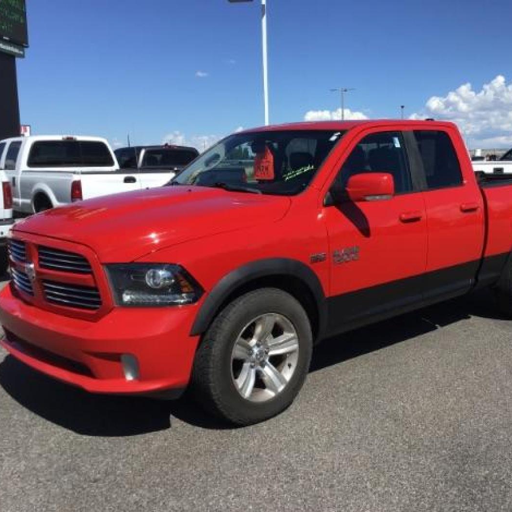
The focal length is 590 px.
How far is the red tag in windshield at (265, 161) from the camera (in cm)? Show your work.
Endpoints: (265, 145), (265, 181)
Real size ≈ 26.5 cm
Size in pixels = 181 - 145 = 36 px
Depth = focal length · real size / size in pixels = 590 · 26.5 / 36 = 434.3 cm
